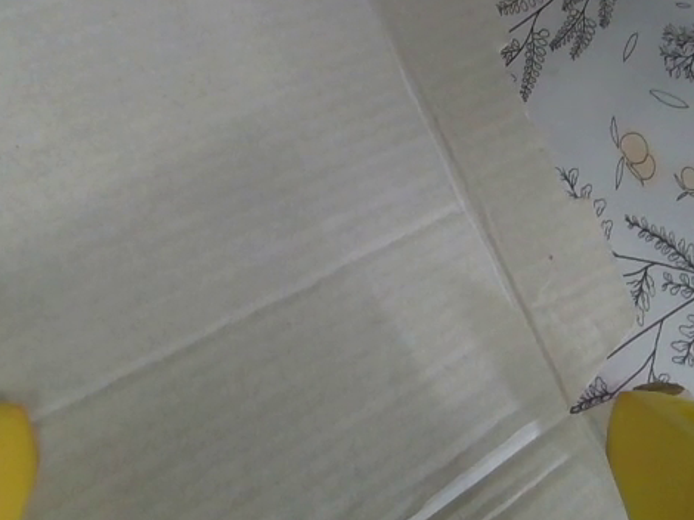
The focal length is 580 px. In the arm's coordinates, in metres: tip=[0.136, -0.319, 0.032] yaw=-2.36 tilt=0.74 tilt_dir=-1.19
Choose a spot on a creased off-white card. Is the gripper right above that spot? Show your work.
Creased off-white card: pixel (197, 229)
Where the gripper would land: (283, 413)
Offset right in the picture ≈ -0.017 m
Offset up in the picture ≈ 0.035 m
Picture right, in the arm's axes = (cos(yaw), sin(yaw)) = (cos(-2.36), sin(-2.36)) = (-0.710, -0.704)
Picture up, in the arm's axes = (-sin(yaw), cos(yaw)) = (0.704, -0.710)
Move = offset right × picture right + offset up × picture up = -0.017 × (-0.710, -0.704) + 0.035 × (0.704, -0.710) = (0.037, -0.013) m
Target = tip + move = (0.136, -0.319) + (0.037, -0.013) = (0.173, -0.332) m
Length of the move = √(0.037² + (-0.013)²) = 0.039 m
Lined up (within 0.02 m)? 0.039 ≥ 0.02, so no
